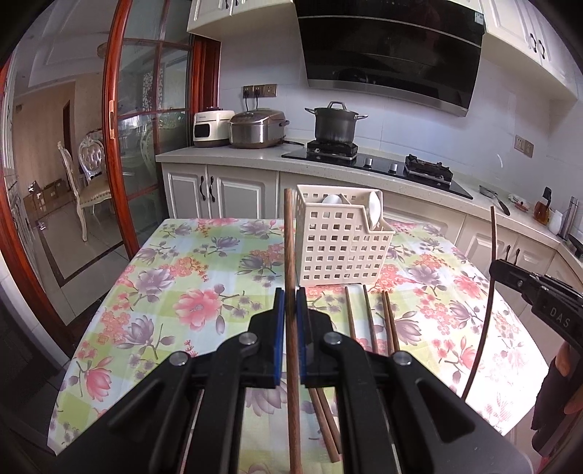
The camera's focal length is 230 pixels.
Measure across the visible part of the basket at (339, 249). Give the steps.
True size ≈ 16.2 cm
Edges: (345, 187), (345, 284)
Size in pixels = 284 − 187 = 97 px
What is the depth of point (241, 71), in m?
1.217
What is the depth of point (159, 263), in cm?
39.2
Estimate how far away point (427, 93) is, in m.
0.806
